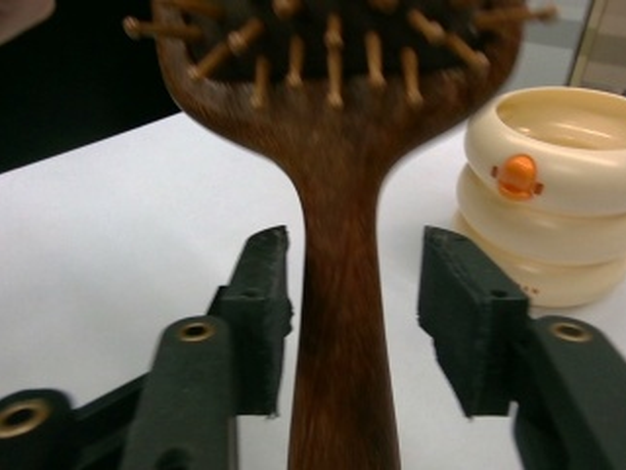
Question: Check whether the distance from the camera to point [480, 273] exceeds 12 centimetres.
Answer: no

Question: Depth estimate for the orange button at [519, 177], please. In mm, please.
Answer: It's 198 millimetres away.

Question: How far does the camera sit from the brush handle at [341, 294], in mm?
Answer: It's about 83 millimetres away.

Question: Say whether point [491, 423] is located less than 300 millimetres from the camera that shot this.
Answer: yes

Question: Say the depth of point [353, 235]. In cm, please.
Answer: Roughly 8.5 centimetres.

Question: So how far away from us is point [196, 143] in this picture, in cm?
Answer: I'd say 44.7 centimetres.

